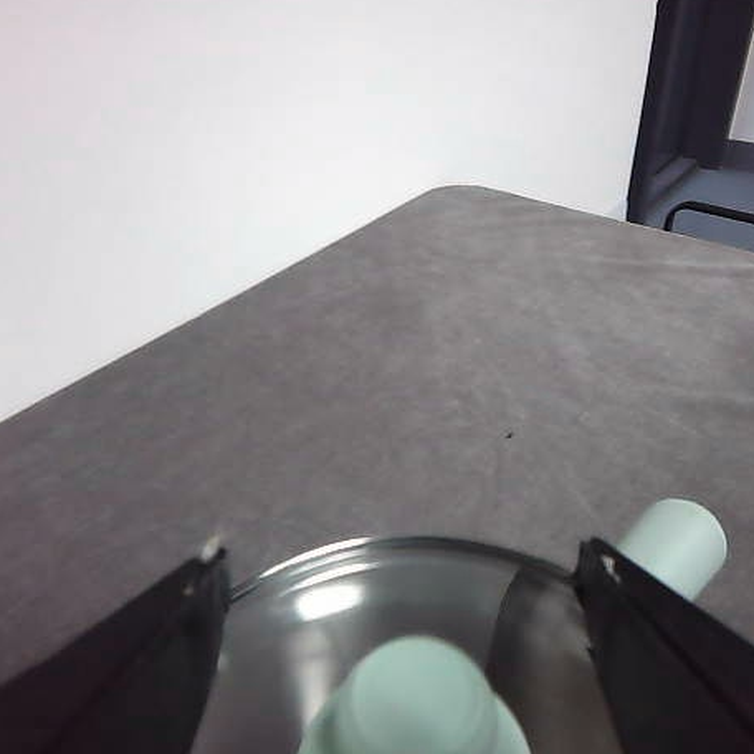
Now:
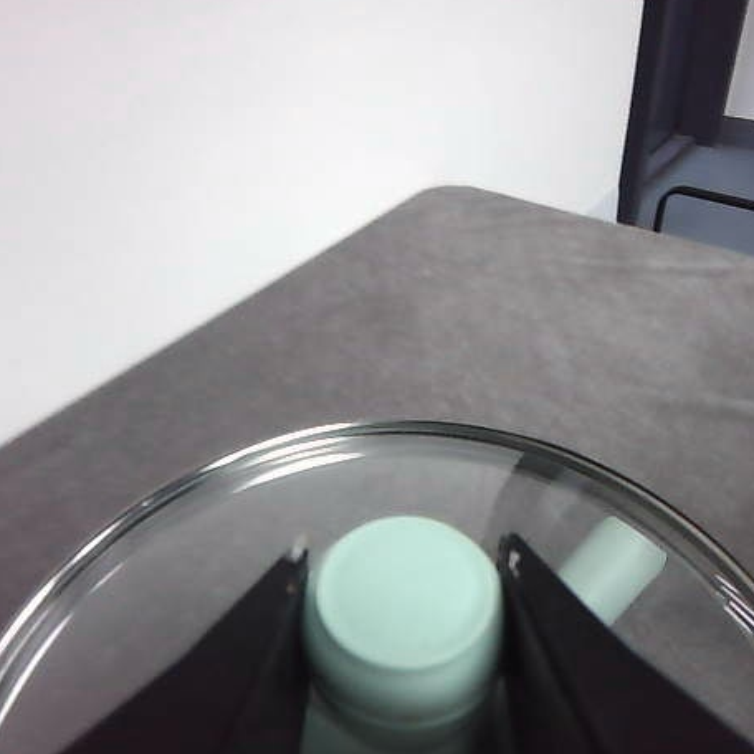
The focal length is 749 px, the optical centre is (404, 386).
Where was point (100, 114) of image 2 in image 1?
[89, 83]
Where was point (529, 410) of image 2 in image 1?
[546, 409]
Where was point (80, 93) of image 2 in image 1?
[68, 58]
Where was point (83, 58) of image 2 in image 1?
[73, 20]
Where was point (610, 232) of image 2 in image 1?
[627, 231]
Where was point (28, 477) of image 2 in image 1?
[0, 471]
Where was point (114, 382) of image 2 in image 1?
[99, 374]
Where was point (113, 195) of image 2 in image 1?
[102, 172]
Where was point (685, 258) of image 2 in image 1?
[706, 258]
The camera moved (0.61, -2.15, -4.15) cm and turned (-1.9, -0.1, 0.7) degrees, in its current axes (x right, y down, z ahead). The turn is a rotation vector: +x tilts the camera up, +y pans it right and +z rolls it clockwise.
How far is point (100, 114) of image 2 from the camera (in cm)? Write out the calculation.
Same point in image 1: (89, 83)
Lens distortion: small
Corrected for the turn = (89, 83) rotated by (1.9, 0.1, -0.7) degrees = (82, 58)
Disparity in y = 58 - 114 = -56 px
Pixels from centre = 58 - 386 = -328 px
Depth = (focal length · move down - pixels from centre · move ahead) / disparity = (749 · (-2.15) - (-328) · (-4.15)) / (-56) = (-1610.35 - 1361.2) / (-56) = -2971.55 / (-56) = 53.1 cm
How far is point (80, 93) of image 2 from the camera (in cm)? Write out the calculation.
Same point in image 1: (68, 58)
Lens distortion: small
Corrected for the turn = (68, 58) rotated by (1.9, 0.1, -0.7) degrees = (60, 32)
Disparity in y = 32 - 93 = -61 px
Pixels from centre = 32 - 386 = -354 px
Depth = (focal length · move down - pixels from centre · move ahead) / disparity = (749 · (-2.15) - (-354) · (-4.15)) / (-61) = (-1610.35 - 1469.1) / (-61) = -3079.45 / (-61) = 50.5 cm
